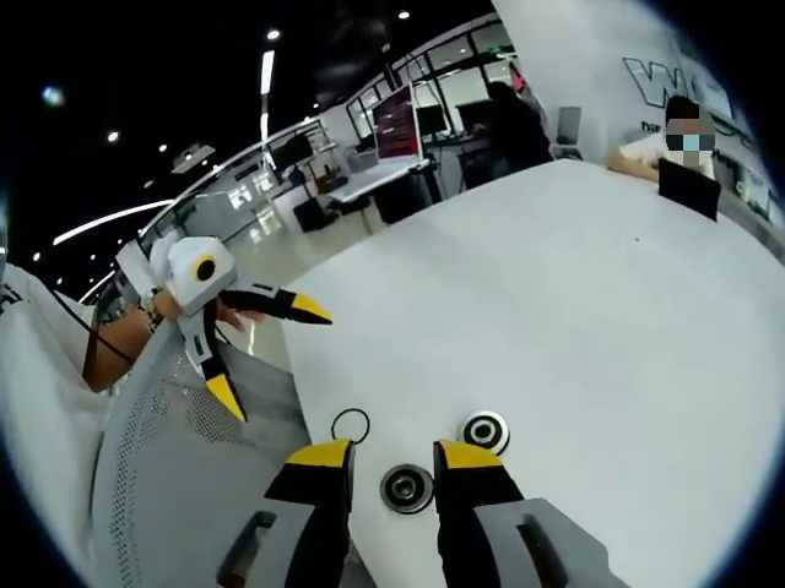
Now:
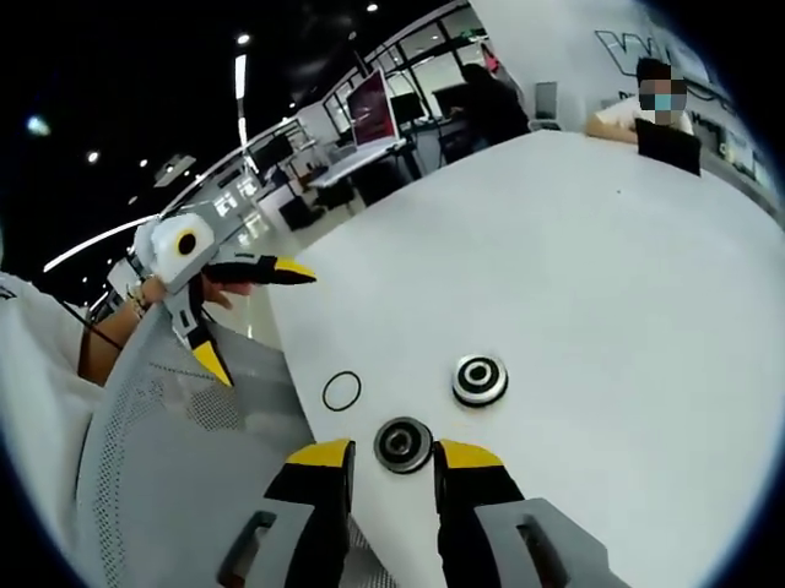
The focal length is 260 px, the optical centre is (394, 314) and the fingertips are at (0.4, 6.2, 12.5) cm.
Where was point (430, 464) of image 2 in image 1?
[432, 505]
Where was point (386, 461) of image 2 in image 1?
[392, 503]
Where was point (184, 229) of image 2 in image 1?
[204, 254]
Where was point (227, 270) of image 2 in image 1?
[244, 298]
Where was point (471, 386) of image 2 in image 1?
[475, 443]
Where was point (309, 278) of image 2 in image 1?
[326, 321]
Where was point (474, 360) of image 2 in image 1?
[479, 418]
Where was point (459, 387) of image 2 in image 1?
[464, 441]
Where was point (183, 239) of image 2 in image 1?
[202, 265]
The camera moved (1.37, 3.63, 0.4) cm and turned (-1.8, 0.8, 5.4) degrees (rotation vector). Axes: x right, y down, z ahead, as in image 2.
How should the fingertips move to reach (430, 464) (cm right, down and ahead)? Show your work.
Match in image 1: (432, 505)
Lens distortion: too large to triangulate
Estimated depth ≈ 16.4 cm
Right of the camera ≈ 2.6 cm
Down from the camera ≈ 10.8 cm
Offset = (right, down, depth) - fingertips = (2.6, 10.8, 16.4) - (0.4, 6.2, 12.5) = (2.2, 4.6, 3.9) cm
Between the fingers? no
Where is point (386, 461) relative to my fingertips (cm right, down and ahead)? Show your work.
Match in image 1: (392, 503)
Lens distortion: too large to triangulate
Estimated depth ≈ 16.1 cm
Right of the camera ≈ -0.5 cm
Down from the camera ≈ 10.3 cm
Offset = (right, down, depth) - fingertips = (-0.5, 10.3, 16.1) - (0.4, 6.2, 12.5) = (-0.9, 4.1, 3.6) cm
Between the fingers? no
